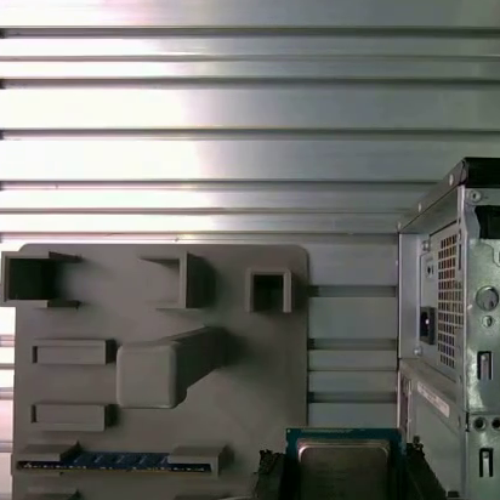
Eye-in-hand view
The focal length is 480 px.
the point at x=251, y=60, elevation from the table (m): 0.000
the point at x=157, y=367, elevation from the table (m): 0.143
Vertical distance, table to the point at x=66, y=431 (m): 0.016
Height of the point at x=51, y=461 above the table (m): 0.028
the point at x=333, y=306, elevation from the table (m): 0.000
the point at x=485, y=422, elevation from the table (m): 0.169
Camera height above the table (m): 0.359
